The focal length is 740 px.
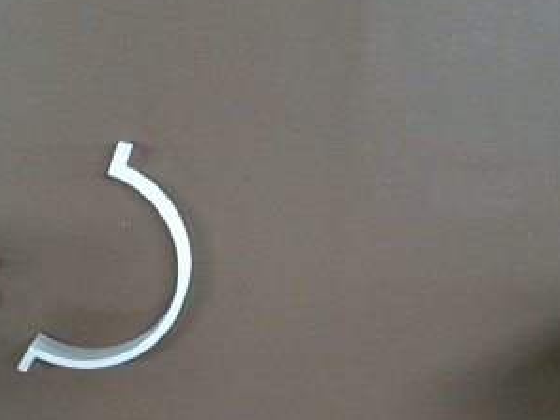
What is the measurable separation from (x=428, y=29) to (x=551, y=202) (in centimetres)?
15.9

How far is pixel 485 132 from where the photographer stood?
21.98 inches

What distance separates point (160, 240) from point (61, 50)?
0.520 feet

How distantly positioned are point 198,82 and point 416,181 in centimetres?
17.8

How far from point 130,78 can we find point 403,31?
20.2 centimetres

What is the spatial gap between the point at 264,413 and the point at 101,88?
0.932ft

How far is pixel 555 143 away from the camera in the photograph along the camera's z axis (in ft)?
1.840

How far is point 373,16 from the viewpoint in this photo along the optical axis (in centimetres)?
54.4

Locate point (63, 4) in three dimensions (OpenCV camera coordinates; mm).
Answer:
(-158, -149, 535)

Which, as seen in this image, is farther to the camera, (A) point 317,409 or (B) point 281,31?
(A) point 317,409

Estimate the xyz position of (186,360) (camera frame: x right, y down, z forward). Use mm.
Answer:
(-75, 120, 577)

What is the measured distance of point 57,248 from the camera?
561mm

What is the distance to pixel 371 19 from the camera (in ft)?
1.785

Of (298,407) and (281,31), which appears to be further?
(298,407)

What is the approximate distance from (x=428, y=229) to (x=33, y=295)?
1.020 ft

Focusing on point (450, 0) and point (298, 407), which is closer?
point (450, 0)

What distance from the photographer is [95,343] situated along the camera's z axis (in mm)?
573

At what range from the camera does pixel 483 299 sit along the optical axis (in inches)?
22.70

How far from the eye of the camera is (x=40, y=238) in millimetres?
560

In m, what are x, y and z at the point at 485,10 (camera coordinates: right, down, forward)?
(0.145, -0.142, 0.545)

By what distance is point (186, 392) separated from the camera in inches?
22.88
